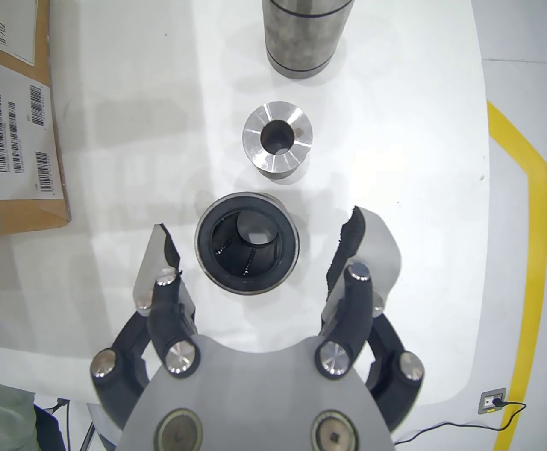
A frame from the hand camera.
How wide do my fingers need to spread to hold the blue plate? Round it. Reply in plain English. This image doesn't seem to have a blue plate in it.
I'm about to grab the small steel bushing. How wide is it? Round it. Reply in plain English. The real width of the small steel bushing is roughly 0.04 m.
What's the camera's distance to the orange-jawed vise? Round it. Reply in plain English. I can't spot any orange-jawed vise.
